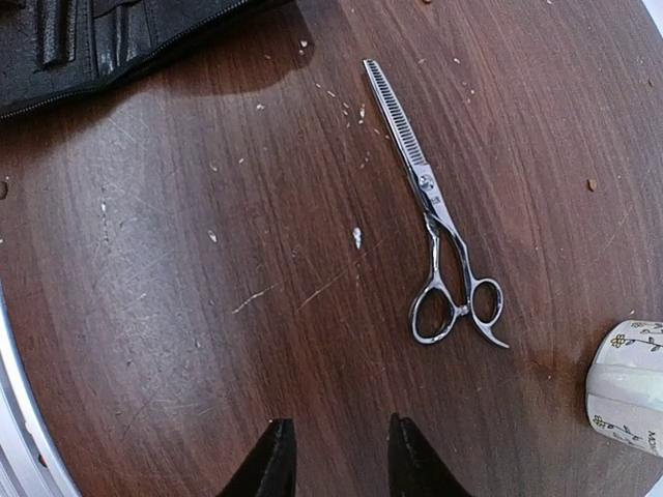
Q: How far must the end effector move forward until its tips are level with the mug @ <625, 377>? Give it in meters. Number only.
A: 0.040
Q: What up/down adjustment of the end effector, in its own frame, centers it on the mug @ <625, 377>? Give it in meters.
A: down by 0.040
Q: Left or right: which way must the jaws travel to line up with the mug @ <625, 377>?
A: right
